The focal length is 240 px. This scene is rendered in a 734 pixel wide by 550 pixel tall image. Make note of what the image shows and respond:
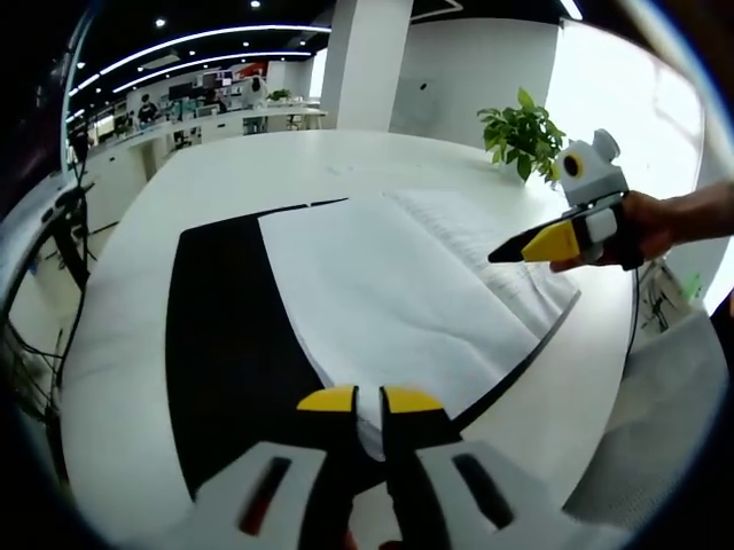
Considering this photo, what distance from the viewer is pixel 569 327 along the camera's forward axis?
0.698 ft

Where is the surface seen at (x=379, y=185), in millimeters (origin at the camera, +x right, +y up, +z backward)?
(17, 163, -418)

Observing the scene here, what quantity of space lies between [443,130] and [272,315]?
3198 millimetres

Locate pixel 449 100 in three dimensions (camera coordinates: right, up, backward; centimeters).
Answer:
(98.5, 217.0, -230.5)

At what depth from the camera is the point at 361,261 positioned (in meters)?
0.237

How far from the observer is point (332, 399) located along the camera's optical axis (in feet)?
0.289

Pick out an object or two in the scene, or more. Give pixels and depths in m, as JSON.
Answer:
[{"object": "blank page", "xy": [379, 285], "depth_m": 0.215}]

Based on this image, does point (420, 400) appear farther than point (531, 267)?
No

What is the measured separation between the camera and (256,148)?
57.5 cm

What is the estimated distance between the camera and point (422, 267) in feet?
0.790

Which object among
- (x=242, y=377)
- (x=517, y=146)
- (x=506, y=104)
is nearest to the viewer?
(x=242, y=377)

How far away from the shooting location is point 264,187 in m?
0.361

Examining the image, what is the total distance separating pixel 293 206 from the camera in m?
0.315

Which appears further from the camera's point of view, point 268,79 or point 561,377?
point 268,79

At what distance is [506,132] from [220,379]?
3.234 feet

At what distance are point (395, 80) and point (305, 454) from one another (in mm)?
3253

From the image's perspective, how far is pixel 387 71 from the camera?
2.088 metres

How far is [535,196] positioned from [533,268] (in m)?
0.577
